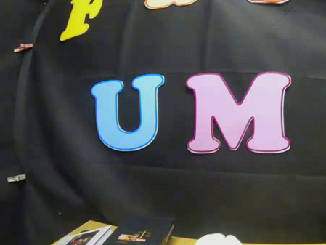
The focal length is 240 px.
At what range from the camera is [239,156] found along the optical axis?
79.6 centimetres

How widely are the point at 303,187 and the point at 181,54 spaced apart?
72.3 centimetres

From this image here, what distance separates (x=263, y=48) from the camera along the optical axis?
0.760m

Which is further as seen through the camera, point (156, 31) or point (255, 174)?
point (156, 31)

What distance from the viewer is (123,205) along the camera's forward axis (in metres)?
0.974

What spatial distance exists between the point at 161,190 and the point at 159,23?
2.460 feet

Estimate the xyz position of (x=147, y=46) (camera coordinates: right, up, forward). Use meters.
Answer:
(-0.087, 0.340, 0.919)

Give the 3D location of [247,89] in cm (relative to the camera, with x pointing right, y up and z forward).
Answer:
(28.2, 13.5, 78.4)

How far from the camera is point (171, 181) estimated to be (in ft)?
2.927

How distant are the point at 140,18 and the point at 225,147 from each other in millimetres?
707

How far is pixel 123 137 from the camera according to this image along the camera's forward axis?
96.3cm

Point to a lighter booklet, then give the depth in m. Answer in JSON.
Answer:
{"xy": [81, 242], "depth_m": 0.635}

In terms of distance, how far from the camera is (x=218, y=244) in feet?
1.691

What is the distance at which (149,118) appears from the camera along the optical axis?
0.915 metres

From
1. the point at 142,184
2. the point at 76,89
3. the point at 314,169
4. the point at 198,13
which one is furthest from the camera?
the point at 76,89

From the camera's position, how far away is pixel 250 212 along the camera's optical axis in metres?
0.782

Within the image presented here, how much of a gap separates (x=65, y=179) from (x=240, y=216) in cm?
85.2

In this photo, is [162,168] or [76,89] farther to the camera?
[76,89]
